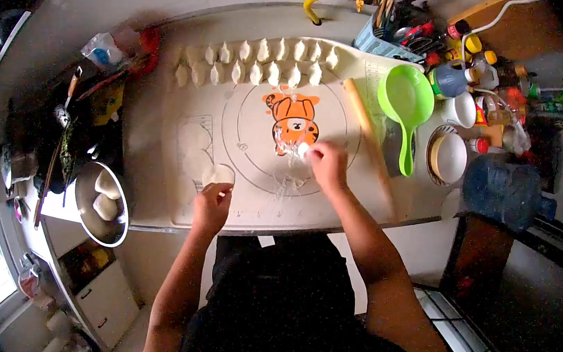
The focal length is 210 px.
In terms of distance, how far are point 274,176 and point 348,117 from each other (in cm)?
23.5

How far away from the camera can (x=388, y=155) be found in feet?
1.675

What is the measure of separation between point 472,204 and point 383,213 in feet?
1.301

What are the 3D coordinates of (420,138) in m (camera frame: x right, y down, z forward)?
(0.397, -0.107, 0.504)

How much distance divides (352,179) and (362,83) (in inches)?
9.86

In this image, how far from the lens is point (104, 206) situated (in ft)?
1.482

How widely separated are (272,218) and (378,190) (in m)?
0.283

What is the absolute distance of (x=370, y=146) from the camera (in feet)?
1.644

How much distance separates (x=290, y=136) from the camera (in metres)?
0.503

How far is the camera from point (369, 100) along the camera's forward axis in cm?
48.5

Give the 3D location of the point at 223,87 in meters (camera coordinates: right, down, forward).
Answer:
(-0.139, -0.216, 0.474)

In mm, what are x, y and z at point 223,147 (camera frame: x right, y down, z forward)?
(-141, -70, 504)

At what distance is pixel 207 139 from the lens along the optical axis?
50.0cm

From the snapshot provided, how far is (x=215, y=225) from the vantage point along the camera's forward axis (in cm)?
37.8

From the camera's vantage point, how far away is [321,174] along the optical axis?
42.2 centimetres

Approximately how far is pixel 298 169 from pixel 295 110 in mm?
143

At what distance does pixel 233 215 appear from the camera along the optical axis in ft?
1.741
